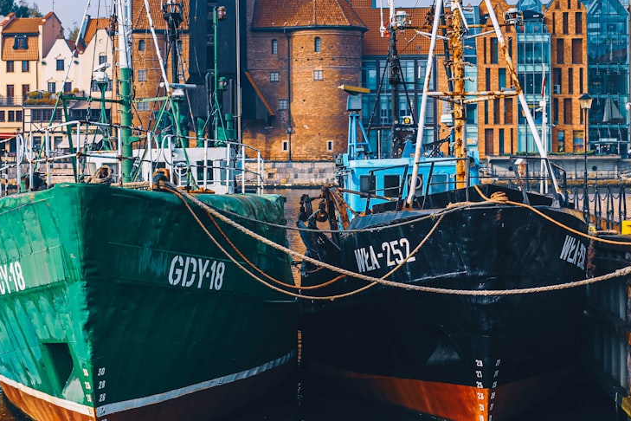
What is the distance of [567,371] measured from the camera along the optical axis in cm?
1844

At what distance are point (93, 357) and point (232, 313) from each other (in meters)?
3.17

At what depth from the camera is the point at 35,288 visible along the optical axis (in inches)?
582

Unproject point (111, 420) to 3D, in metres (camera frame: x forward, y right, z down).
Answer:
(14.29, -2.77, 2.85)

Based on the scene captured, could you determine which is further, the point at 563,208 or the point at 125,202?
the point at 563,208

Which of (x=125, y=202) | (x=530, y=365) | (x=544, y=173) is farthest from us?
(x=544, y=173)

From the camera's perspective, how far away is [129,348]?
14.4 metres

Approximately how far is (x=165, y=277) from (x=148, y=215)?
3.20ft

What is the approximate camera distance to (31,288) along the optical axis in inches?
587

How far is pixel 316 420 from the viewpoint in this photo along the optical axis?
59.1 ft

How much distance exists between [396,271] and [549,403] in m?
3.83

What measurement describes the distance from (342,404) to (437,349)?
3.01m

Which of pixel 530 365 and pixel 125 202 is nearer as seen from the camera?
pixel 125 202

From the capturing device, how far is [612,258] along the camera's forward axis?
1811cm

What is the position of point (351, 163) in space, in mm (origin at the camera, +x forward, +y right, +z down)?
(25382, 874, -1135)

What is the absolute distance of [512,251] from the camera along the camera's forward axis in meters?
15.7

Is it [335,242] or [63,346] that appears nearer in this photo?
[63,346]

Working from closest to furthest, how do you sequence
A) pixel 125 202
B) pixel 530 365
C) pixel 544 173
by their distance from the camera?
pixel 125 202 < pixel 530 365 < pixel 544 173

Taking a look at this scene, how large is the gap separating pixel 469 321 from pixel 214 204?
14.1 ft

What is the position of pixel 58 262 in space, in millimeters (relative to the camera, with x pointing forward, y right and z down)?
(13984, -3413, 695)

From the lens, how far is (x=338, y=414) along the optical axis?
18330 mm

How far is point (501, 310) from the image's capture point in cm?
1569

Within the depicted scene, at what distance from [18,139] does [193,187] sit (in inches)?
125
